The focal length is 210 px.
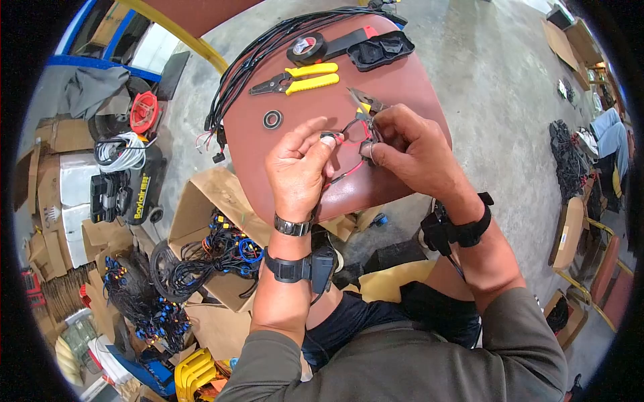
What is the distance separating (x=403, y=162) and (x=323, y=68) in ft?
0.707

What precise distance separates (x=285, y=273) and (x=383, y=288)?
1.127 ft

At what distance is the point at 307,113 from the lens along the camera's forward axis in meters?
0.313

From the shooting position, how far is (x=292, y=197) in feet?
0.787

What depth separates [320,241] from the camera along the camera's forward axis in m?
0.765

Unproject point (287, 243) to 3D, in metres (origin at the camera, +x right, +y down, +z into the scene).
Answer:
(-0.052, 0.051, 0.265)

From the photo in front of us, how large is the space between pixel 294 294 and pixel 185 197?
568mm

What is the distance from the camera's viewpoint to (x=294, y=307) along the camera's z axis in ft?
0.953

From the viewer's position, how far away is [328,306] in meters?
0.388

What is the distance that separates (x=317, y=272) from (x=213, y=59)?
19.38 inches

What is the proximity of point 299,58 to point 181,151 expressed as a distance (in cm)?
96.0

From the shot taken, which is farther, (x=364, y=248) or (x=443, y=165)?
(x=364, y=248)

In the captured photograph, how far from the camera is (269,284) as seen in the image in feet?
0.937

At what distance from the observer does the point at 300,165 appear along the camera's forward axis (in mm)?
236

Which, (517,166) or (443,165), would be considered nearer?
(443,165)

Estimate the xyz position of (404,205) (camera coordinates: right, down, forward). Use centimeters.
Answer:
(29.9, 0.5, 76.5)

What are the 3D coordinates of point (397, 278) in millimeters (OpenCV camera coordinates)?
(191, 201, 511)

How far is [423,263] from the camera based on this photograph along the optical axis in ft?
1.695

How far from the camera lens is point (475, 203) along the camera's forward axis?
0.685 ft

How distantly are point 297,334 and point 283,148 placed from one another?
0.296 metres
